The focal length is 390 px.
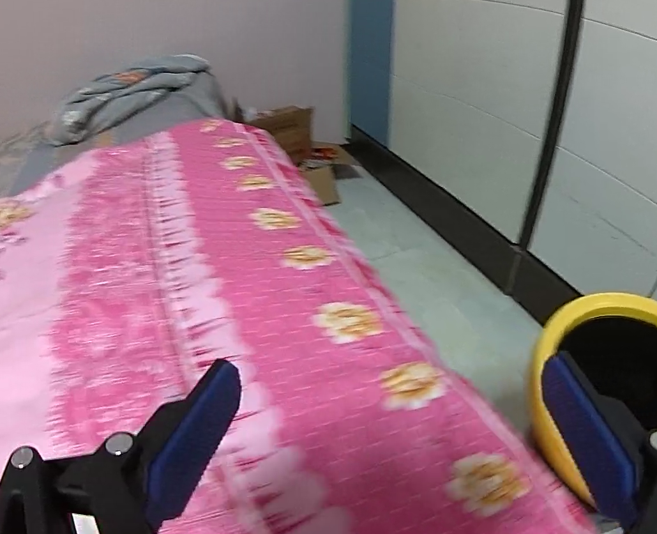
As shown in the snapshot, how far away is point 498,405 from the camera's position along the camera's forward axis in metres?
0.84

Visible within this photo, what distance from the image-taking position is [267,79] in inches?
61.01

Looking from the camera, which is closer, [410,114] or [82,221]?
[82,221]

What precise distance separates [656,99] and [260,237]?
73.4cm

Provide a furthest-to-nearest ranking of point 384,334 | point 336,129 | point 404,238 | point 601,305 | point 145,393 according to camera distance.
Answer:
point 336,129 > point 404,238 > point 601,305 > point 384,334 > point 145,393

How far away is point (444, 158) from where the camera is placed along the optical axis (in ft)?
3.98

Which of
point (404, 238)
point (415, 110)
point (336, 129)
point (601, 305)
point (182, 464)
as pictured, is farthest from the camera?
point (336, 129)

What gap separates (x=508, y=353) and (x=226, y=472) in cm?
93.2

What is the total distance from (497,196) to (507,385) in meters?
0.53

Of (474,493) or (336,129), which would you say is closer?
(474,493)

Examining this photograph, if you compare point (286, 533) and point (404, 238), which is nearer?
point (286, 533)

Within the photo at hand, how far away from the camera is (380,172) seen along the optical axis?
165.5 centimetres

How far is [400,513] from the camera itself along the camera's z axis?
0.19 m

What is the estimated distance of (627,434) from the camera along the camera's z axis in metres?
0.06

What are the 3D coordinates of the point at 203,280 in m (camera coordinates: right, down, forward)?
(-0.118, 0.013, 0.358)

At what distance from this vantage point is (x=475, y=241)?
1.19 meters

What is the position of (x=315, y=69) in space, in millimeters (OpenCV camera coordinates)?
(-81, -874, 1595)

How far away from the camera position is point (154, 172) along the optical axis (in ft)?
1.78

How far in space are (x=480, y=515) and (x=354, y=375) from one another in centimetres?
13.3

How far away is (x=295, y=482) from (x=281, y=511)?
21 millimetres

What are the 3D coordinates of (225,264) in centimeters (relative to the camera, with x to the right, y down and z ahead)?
(-10.1, -0.2, 37.7)

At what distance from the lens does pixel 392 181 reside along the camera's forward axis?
158.0 centimetres

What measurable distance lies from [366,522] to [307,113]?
1.45 metres
